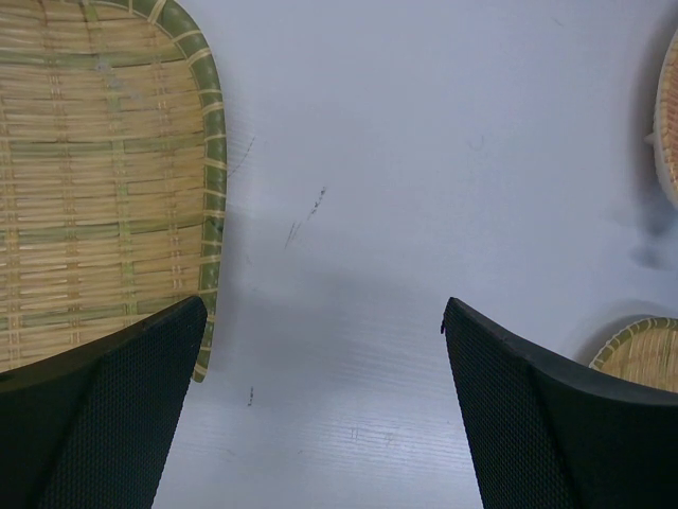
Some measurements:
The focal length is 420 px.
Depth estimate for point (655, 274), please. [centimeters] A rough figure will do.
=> Point (655, 274) appears at a camera distance of 36 cm.
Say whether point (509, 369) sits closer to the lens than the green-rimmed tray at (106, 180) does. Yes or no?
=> Yes
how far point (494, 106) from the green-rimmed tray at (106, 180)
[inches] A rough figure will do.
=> The distance separating point (494, 106) and the green-rimmed tray at (106, 180) is roughly 10 in.
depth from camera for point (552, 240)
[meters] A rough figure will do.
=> In this image, the depth of point (552, 240) is roughly 0.32 m.
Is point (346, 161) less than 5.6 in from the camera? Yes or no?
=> No
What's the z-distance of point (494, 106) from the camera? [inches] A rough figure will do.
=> The depth of point (494, 106) is 12 in.
